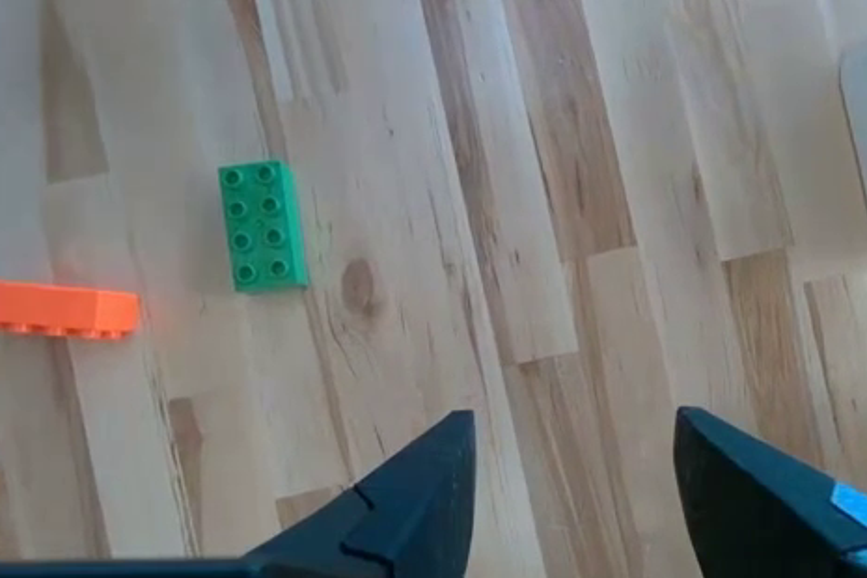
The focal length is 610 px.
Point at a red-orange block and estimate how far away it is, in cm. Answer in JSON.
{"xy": [4, 306], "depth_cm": 28.6}
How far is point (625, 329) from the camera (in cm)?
33.5
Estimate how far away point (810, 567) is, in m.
0.06
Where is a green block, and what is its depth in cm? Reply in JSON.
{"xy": [261, 209], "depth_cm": 30.3}
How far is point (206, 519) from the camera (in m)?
0.32
